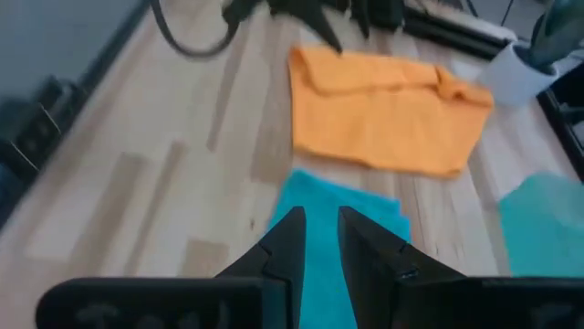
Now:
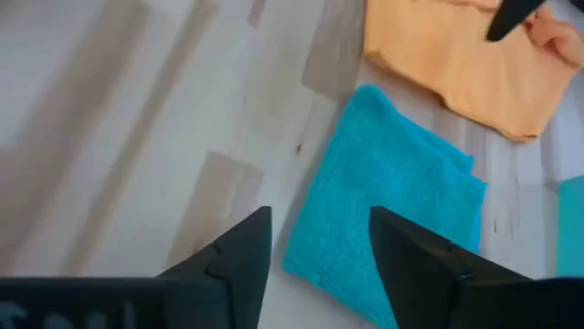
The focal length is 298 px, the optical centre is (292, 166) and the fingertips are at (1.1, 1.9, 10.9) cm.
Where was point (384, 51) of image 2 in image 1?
[307, 143]
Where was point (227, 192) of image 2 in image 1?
[205, 264]
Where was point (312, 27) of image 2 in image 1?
[253, 141]
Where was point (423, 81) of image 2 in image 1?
[343, 155]
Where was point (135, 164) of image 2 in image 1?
[142, 255]
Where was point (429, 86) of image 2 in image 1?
[349, 157]
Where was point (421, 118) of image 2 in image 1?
[350, 181]
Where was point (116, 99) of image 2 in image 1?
[128, 216]
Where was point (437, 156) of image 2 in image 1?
[361, 206]
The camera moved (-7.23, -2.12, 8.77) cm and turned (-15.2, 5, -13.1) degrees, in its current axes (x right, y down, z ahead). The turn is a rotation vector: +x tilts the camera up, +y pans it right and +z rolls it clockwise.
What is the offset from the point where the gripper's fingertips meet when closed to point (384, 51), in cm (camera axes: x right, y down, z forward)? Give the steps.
In image 1: (307, 143)
Lens distortion: small
Without the rotation = (307, 143) rotated by (15.2, -5, 13.1) degrees = (296, 62)
Disparity in x = 296 - 384 = -88 px
Pixels from centre = 296 - 292 = 4 px
Depth = (focal length * move right - pixels from centre * move ahead) / disparity = (298 * (-7.23) - 4 * 8.77) / (-88) = (-2154.54 - 35.08) / (-88) = -2189.62 / (-88) = 24.9 cm
Right of the camera = (x - centre x) * depth / focal length = (384 - 292) * 24.9 / 298 = 7.7 cm
Down from the camera = (y - centre y) * depth / focal length = (51 - 166) * 24.9 / 298 = -9.6 cm
Offset = (right, down, depth) - fingertips = (7.7, -9.6, 24.9) - (1.1, 1.9, 10.9) = (6.6, -11.5, 14.0) cm
Would the fingertips close on that exact spot? no
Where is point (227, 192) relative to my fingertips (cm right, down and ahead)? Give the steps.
In image 1: (205, 264)
Lens distortion: small
Without the rotation = (205, 264) rotated by (15.2, -5, 13.1) degrees = (169, 159)
Disparity in x = 169 - 227 = -58 px
Pixels from centre = 169 - 292 = -123 px
Depth = (focal length * move right - pixels from centre * move ahead) / disparity = (298 * (-7.23) - (-123) * 8.77) / (-58) = (-2154.54 - (-1078.71)) / (-58) = -1075.83 / (-58) = 18.5 cm
Right of the camera = (x - centre x) * depth / focal length = (227 - 292) * 18.5 / 298 = -4.0 cm
Down from the camera = (y - centre y) * depth / focal length = (192 - 166) * 18.5 / 298 = 1.6 cm
Offset = (right, down, depth) - fingertips = (-4.0, 1.6, 18.5) - (1.1, 1.9, 10.9) = (-5.1, -0.3, 7.6) cm
Would the fingertips close on that exact spot? no
